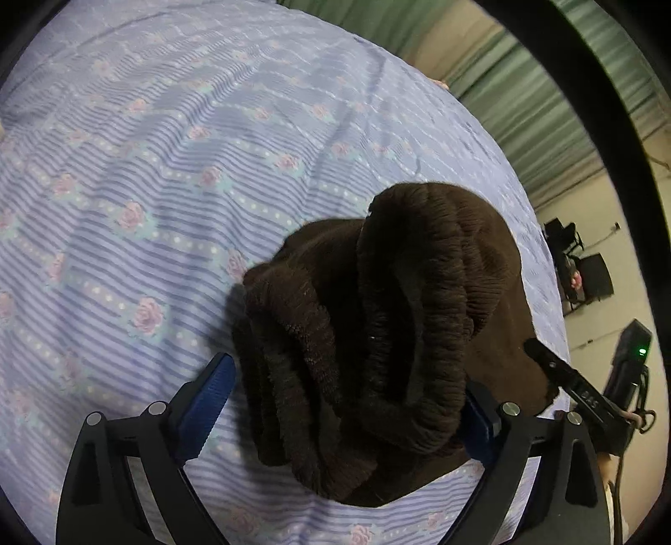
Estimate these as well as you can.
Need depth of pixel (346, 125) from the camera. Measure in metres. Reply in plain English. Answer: The range from the camera to pixel (346, 125) is 0.246 m.
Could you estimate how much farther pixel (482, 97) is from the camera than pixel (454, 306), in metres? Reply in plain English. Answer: In this image, pixel (482, 97) is behind pixel (454, 306) by roughly 1.190 m.
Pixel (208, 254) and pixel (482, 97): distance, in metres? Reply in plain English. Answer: Pixel (482, 97) lies at a distance from pixel (208, 254) of about 2.107 m.
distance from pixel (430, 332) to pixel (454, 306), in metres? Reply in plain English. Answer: Straight-line distance, pixel (430, 332) to pixel (454, 306): 0.011 m.
